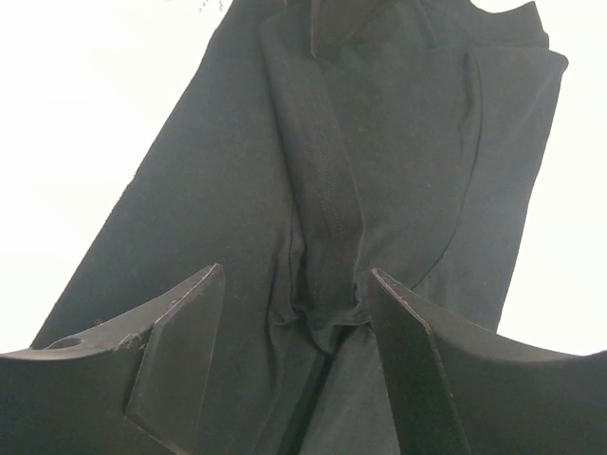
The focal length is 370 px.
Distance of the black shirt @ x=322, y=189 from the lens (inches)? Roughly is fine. 8 in.
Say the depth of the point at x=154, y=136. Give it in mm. 194 mm.
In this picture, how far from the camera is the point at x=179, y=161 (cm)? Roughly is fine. 20 cm.
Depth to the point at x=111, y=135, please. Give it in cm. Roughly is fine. 19 cm.
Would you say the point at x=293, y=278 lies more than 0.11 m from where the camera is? Yes.
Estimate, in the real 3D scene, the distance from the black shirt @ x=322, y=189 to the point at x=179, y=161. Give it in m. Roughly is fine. 0.08 m.
